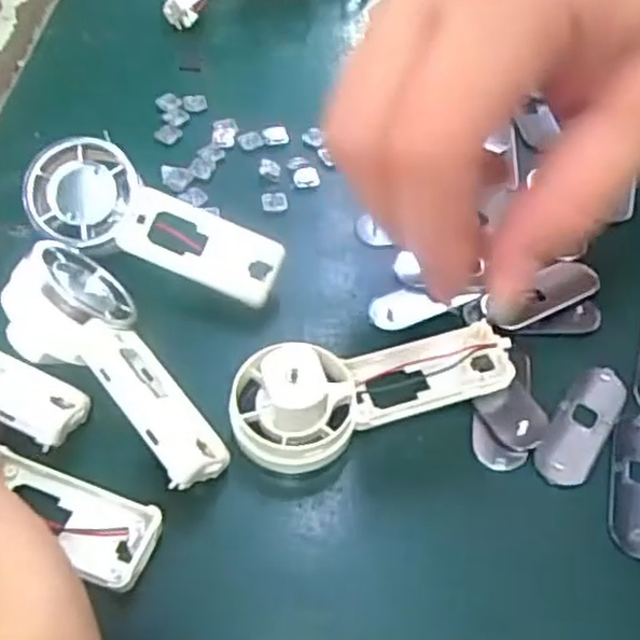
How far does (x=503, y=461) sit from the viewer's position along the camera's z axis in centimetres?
24.6

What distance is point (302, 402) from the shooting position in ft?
0.738

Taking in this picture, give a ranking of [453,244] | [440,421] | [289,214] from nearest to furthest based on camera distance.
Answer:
[453,244] < [440,421] < [289,214]

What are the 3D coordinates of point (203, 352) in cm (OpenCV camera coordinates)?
(-4.1, 1.1, 26.1)

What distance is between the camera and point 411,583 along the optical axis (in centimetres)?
22.2

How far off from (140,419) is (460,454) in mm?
104

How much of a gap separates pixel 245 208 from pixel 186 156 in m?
0.040

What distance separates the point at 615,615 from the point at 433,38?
170 millimetres

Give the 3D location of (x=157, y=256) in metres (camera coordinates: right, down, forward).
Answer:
(-0.058, -0.023, 0.269)

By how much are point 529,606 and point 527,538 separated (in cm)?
2.1

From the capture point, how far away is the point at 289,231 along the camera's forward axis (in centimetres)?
30.1

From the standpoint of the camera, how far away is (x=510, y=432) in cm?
25.0

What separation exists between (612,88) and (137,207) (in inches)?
6.35

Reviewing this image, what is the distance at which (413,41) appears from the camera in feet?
0.614

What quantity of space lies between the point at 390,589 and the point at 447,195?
4.58 inches

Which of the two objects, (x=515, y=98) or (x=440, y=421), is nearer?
(x=515, y=98)

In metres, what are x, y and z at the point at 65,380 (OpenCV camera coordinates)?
(-0.084, 0.020, 0.246)

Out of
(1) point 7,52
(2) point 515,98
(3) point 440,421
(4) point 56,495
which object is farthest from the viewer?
(1) point 7,52

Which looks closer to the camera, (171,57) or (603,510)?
(603,510)

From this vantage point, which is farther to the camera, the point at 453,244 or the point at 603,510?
the point at 603,510

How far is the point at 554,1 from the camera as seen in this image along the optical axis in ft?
0.556

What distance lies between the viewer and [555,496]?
241 millimetres

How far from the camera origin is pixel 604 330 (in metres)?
0.279
